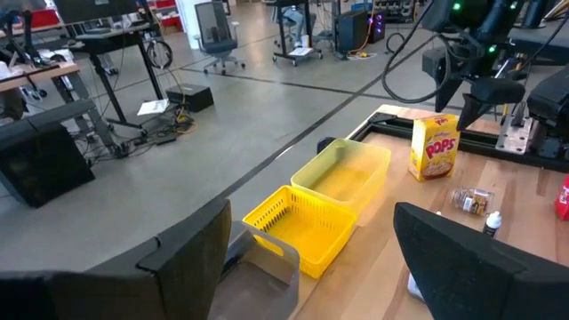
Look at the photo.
Taking x to grow rightward, would the offset dx = x_centre - x_object for the white lid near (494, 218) be positive or negative? Negative.
If the gripper sweeps from the far left of the camera view to the far right, does it pass the white lid before or after passing its current position? After.
